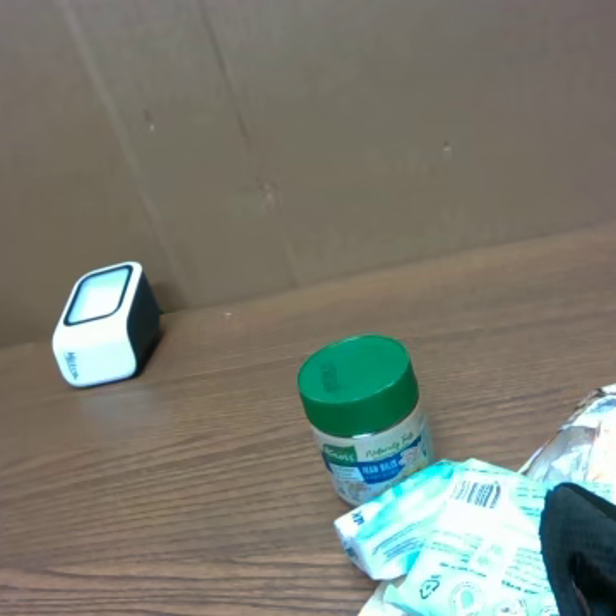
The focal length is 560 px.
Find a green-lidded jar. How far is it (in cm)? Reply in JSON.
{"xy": [356, 377], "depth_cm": 30.0}
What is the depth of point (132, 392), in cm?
54.4
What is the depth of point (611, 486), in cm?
22.8
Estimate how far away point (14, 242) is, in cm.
71.9
